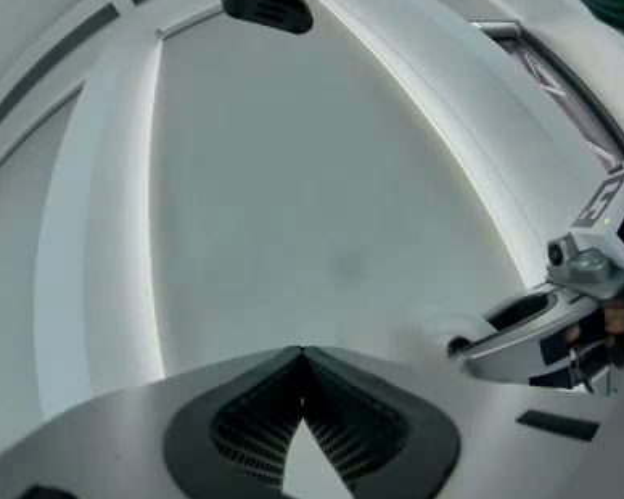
Work out how much farther pixel (x=176, y=113) lies from the camera than pixel (x=426, y=235) does. (in meters) Tell me briefly.

0.195 meters behind.

Looking at this photo, what's the depth of pixel (x=319, y=290)? (in meters) Tell me briefly.

Depth: 0.449 meters.

Let me know the depth of pixel (x=103, y=155). (in meters) Tell me briefly.

Around 0.443 meters.

